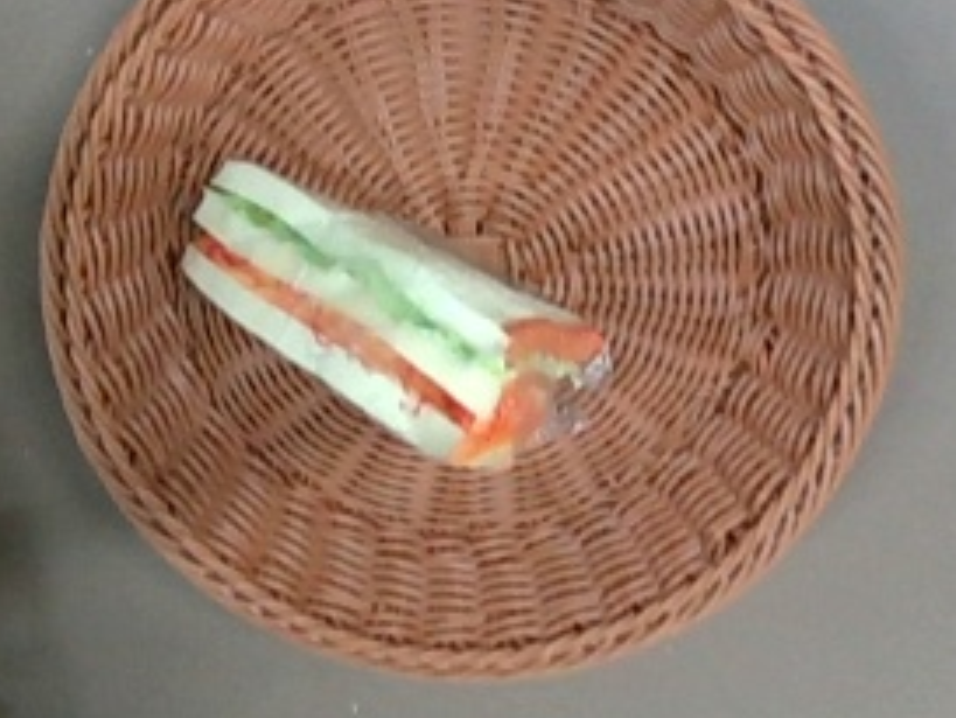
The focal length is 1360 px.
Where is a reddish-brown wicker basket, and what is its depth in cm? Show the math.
Position in the image: (499, 50)
Edge pixels: (43, 266), (898, 266)
Apparent span = 898 − 43 = 855 px
True span ≈ 29.5 cm
Distance = focal length × true span ÷ apparent span = 1360 × 29.5 ÷ 855 = 46.9 cm
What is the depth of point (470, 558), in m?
0.523
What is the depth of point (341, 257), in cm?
46.4
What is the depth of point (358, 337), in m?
0.453
